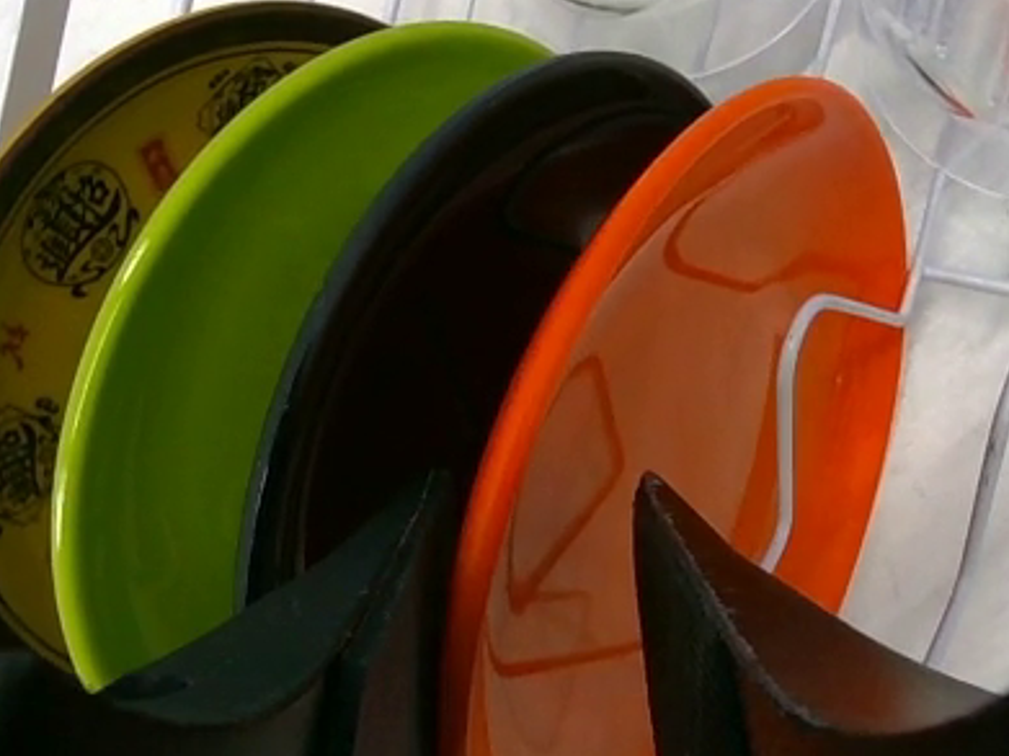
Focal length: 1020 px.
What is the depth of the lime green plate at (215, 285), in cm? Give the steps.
Physical size ≈ 10.4 cm
Edges: (65, 637), (410, 26)
Size in the image = √((410 - 65)² + (637 - 26)²) = 702 px
Distance = focal length · physical size / size in the image = 1020 · 10.4 / 702 = 15.1 cm
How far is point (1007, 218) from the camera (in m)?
0.229
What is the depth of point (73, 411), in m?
0.133
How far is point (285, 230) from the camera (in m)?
0.152
